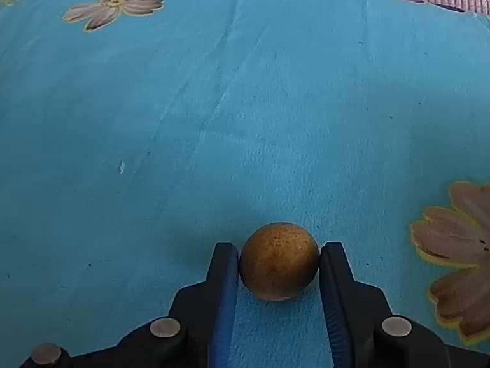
Teleop here, how wide is the brown fruit at [281, 251] so I can set the jaws? A rough figure will do. Reply in plain English.
Answer: Around 1in, I'd say.
